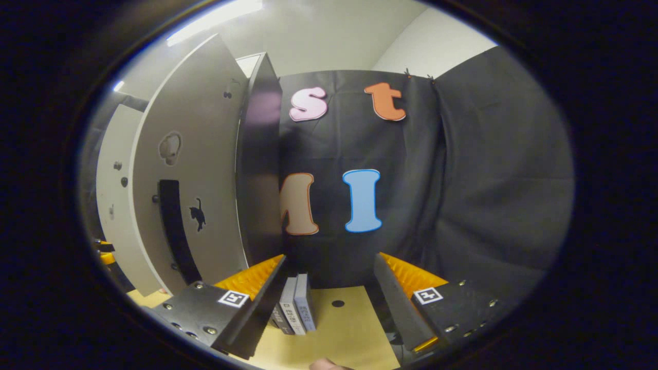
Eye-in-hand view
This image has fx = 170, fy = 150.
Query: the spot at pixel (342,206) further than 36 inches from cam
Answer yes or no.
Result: No.
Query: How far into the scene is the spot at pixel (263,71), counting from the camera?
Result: 14.1 inches.
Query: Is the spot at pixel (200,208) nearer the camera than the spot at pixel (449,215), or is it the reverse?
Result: The spot at pixel (200,208).
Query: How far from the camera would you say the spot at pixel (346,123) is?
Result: 27.9 inches.
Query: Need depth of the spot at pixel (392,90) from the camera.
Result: 27.1 inches.
